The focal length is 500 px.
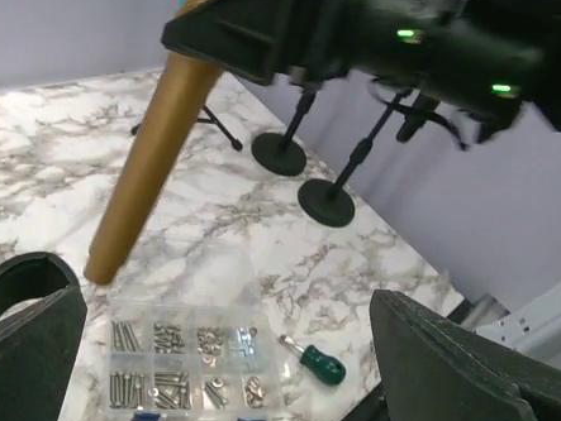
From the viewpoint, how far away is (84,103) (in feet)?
2.749

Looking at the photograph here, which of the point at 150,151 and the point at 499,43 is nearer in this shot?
the point at 499,43

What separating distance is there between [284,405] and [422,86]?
1.448 ft

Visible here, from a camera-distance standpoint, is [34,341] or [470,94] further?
[470,94]

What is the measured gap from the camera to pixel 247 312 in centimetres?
66.7

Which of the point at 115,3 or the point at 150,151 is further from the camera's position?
the point at 115,3

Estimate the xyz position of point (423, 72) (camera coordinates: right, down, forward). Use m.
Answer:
(0.079, -0.076, 0.285)

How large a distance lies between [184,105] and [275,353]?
1.331 ft

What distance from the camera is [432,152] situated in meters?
0.902

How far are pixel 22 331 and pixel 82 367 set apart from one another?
0.476 metres

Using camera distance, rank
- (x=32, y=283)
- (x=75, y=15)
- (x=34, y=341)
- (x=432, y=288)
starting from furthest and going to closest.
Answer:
1. (x=432, y=288)
2. (x=75, y=15)
3. (x=32, y=283)
4. (x=34, y=341)

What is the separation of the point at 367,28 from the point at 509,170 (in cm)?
63.5

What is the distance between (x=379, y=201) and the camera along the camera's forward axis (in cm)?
100.3

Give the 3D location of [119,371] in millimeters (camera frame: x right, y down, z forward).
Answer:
(-180, 180, 534)

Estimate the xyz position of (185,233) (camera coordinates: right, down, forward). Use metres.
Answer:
(-0.140, 0.034, 0.726)

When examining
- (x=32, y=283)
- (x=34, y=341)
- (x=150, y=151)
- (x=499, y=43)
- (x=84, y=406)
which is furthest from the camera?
(x=84, y=406)

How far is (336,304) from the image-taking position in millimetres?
751

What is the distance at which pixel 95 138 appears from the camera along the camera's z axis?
0.788 metres

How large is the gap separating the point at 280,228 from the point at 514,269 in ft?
1.353

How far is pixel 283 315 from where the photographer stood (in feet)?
2.275

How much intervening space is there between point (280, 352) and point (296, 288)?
117 mm

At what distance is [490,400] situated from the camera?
77 mm

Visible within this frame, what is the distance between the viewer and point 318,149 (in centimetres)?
104.6
